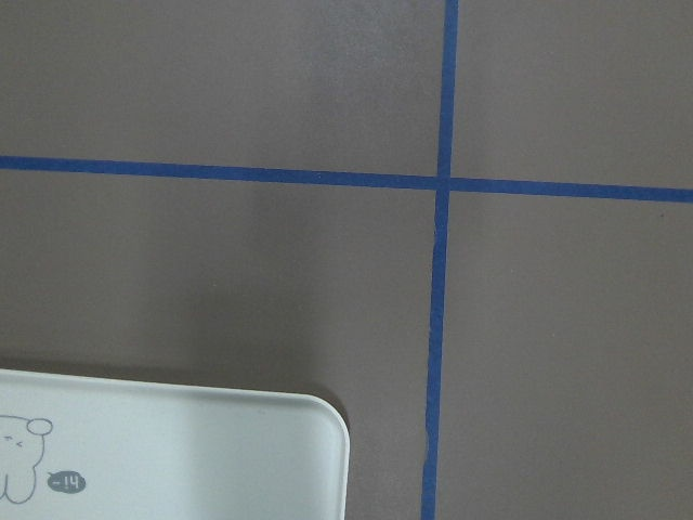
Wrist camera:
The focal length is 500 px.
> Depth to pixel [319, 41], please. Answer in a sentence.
The range from the camera to pixel [319, 41] is 37.7 cm.
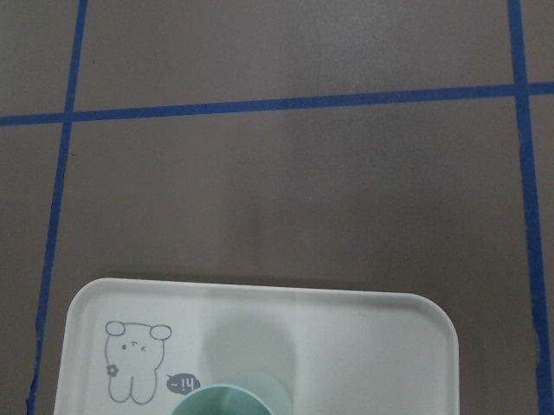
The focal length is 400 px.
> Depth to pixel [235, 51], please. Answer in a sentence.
The range from the camera to pixel [235, 51] is 36.4 cm.
